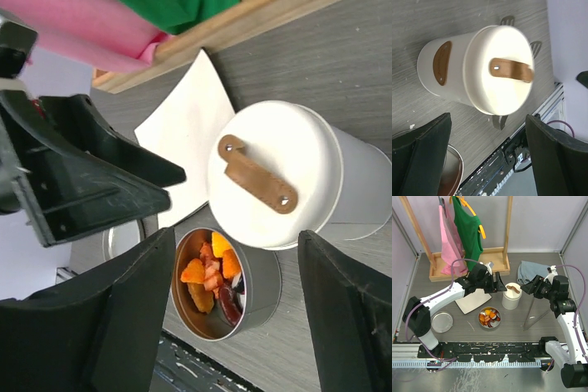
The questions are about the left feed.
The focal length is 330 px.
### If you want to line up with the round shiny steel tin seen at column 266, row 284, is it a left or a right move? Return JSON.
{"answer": "right"}

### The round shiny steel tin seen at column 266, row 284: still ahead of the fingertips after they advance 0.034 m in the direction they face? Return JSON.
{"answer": true}

